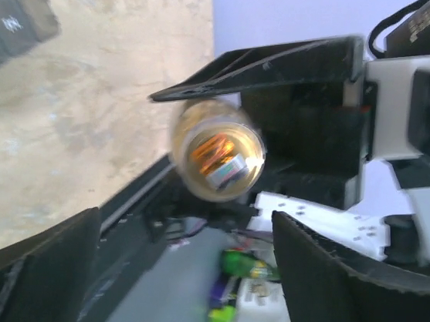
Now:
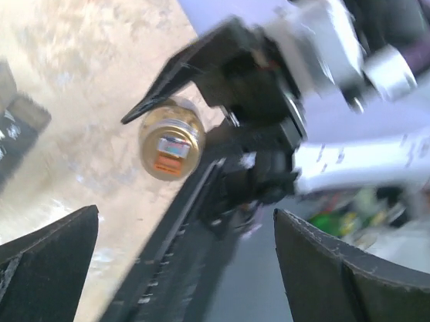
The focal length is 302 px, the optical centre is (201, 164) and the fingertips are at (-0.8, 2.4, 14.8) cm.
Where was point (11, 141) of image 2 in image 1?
[5, 32]
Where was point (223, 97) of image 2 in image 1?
[270, 121]
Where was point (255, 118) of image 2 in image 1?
[302, 158]
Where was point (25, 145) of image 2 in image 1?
[20, 47]
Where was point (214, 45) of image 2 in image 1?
[316, 56]
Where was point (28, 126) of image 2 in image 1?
[30, 27]
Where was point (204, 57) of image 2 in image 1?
[296, 66]
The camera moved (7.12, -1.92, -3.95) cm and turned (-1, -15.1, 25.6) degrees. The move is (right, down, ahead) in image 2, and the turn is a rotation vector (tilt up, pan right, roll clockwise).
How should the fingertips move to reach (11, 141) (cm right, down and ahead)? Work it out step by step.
In image 1: (5, 32)
Lens distortion: small
Corrected for the turn = (5, 32) rotated by (1, 15.1, -25.6) degrees = (69, 113)
Shift in x = 69 − 11 = 58 px
Pixels from centre = 69 − 201 = -132 px
Depth = (focal length × move right − pixels from centre × move ahead) / shift = (302 × 7.12 − (-132) × (-3.95)) / 58 = (2150.24 − 521.4) / 58 = 1628.84 / 58 = 28.1 cm
Right of the camera ≈ -17.9 cm
Down from the camera ≈ -2.2 cm
Offset = (right, down, depth) − fingertips = (-17.9, -2.2, 28.1) − (-0.8, 2.4, 14.8) = (-17.1, -4.6, 13.3) cm
Would closing now pinch that exact spot? no
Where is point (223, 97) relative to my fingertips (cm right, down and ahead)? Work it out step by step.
In image 1: (270, 121)
Lens distortion: small
Corrected for the turn = (270, 121) rotated by (1, 15.1, -25.6) degrees = (328, 65)
Shift in x = 328 − 223 = 105 px
Pixels from centre = 328 − 201 = 127 px
Depth = (focal length × move right − pixels from centre × move ahead) / shift = (302 × 7.12 − 127 × (-3.95)) / 105 = (2150.24 − (-501.65)) / 105 = 2651.89 / 105 = 25.3 cm
Right of the camera = (x − centre x) × depth / focal length = (223 − 201) × 25.3 / 302 = 1.8 cm
Down from the camera = (y − centre y) × depth / focal length = (97 − 164) × 25.3 / 302 = -5.6 cm
Offset = (right, down, depth) − fingertips = (1.8, -5.6, 25.3) − (-0.8, 2.4, 14.8) = (2.6, -8.0, 10.5) cm
Would closing now pinch that exact spot? no
